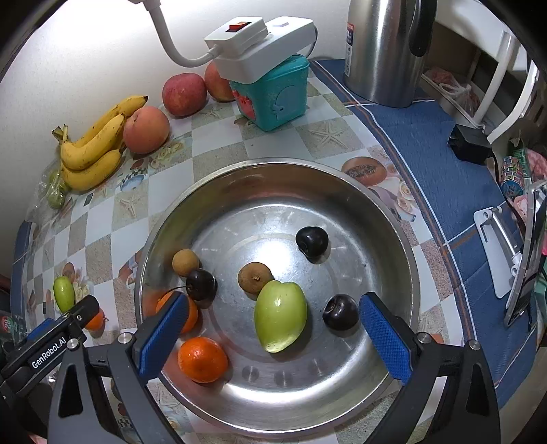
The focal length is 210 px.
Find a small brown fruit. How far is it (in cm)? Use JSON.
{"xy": [255, 275], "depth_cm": 15.6}
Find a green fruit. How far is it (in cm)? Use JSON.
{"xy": [282, 307], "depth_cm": 13.4}
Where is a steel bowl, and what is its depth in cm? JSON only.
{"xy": [242, 214], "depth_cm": 19.9}
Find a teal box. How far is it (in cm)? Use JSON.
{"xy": [272, 100], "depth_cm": 19.4}
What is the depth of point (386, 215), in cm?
14.9
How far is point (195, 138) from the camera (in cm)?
25.1
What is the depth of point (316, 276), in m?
0.17
